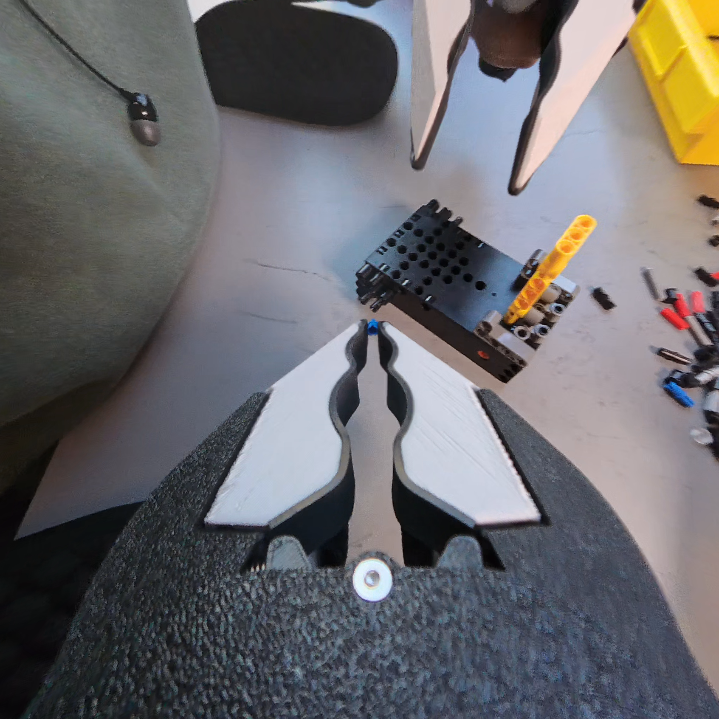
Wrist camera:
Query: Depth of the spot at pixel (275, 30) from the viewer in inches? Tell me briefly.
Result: Roughly 11.4 inches from the viewpoint.
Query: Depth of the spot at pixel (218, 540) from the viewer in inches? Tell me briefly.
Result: Roughly 2.4 inches from the viewpoint.
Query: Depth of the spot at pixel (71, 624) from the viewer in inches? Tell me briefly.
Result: Roughly 5.3 inches from the viewpoint.
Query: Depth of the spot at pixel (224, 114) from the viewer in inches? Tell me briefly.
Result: Roughly 11.1 inches from the viewpoint.
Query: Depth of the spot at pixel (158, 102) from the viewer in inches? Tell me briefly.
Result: Roughly 7.5 inches from the viewpoint.
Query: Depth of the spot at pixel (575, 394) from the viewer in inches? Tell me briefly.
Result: Roughly 7.3 inches from the viewpoint.
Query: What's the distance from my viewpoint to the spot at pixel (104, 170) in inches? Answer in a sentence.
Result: It's 6.0 inches away.
